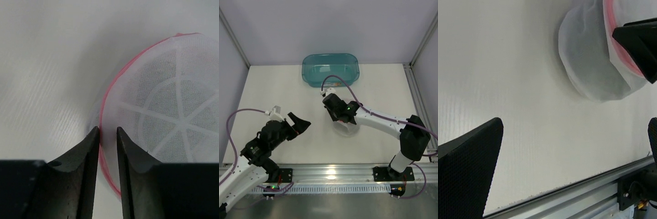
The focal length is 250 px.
The laundry bag located at (x=589, y=57) — how far ahead of the fingertips along the approach axis? (Unit: centimeters) Digits only.
Answer:
17.1
